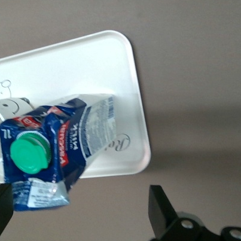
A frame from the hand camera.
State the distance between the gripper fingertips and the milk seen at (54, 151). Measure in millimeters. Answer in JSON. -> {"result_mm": 40}
